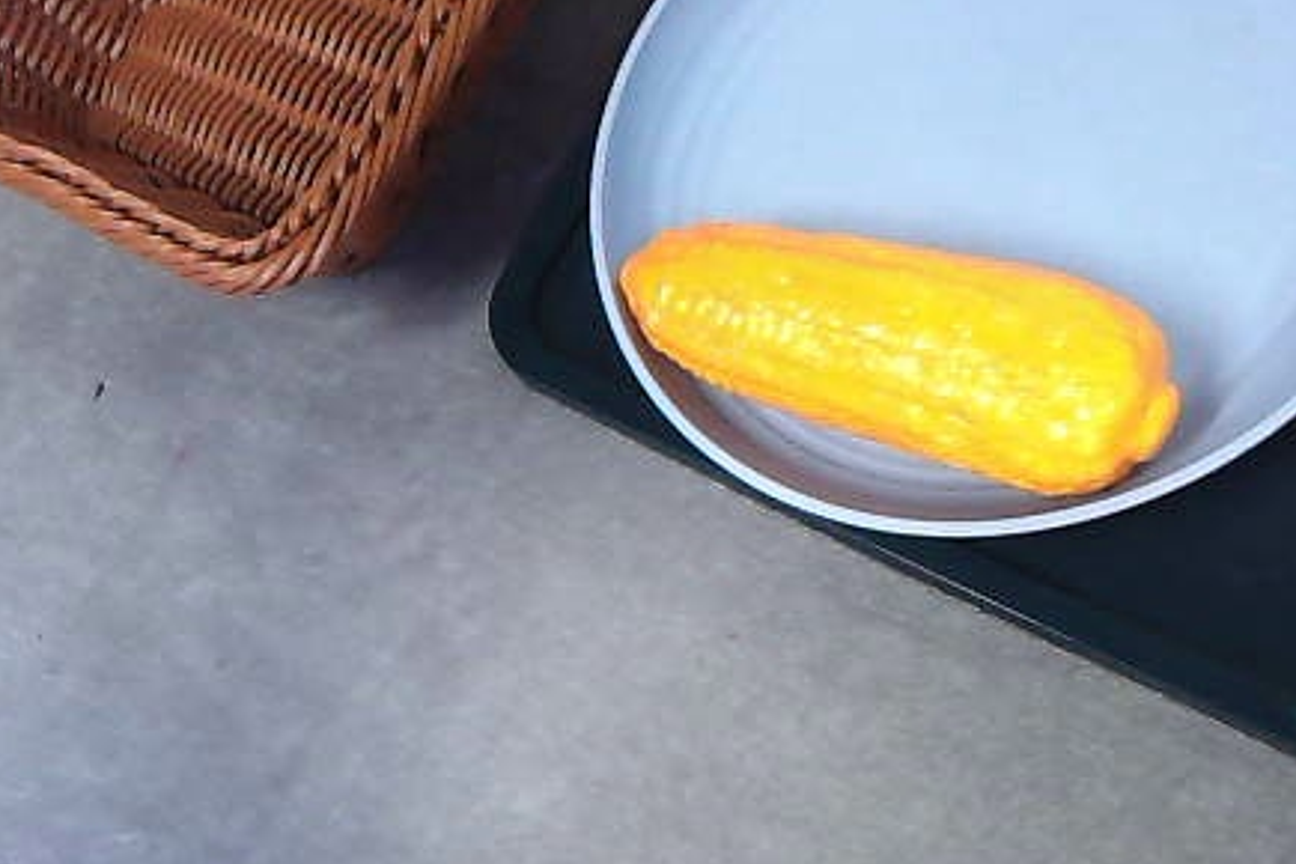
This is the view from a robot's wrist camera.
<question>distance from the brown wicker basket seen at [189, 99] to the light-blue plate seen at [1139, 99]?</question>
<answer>28.7 centimetres</answer>
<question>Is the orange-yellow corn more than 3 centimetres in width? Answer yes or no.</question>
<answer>Yes</answer>
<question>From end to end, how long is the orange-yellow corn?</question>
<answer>13.3 centimetres</answer>
